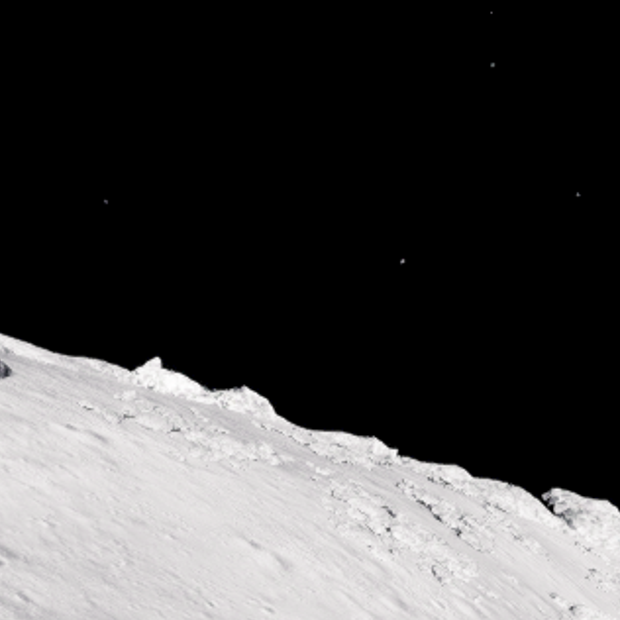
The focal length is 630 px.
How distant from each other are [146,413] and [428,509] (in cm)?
1789

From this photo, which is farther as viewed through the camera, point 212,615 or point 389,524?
point 389,524

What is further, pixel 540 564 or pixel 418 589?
pixel 540 564

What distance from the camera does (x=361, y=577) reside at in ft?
70.1

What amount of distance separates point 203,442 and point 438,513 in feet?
49.9

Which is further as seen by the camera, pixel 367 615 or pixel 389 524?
pixel 389 524

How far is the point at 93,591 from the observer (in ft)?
45.2

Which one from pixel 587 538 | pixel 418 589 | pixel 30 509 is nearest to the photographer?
pixel 30 509

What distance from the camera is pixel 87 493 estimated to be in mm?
19102

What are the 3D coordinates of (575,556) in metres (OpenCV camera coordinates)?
(23.97, 22.41, 51.80)

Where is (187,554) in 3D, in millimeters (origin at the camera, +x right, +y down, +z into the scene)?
(-3477, 7158, 17596)

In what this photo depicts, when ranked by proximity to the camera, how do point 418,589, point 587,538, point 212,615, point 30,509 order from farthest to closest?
point 587,538
point 418,589
point 30,509
point 212,615

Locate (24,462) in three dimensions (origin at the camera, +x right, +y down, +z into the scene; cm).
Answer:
(-866, 488, 1971)

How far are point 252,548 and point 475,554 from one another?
16.1 meters

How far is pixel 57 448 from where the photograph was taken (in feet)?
71.6

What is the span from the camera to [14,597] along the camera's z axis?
12235 millimetres

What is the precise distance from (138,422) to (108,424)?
152 cm

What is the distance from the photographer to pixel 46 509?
671 inches

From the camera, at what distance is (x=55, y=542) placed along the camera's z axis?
15.3m

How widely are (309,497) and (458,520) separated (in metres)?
12.4

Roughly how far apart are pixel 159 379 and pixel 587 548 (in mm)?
44194

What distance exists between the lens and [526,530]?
50.1 metres

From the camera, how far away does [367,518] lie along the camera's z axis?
91.6ft
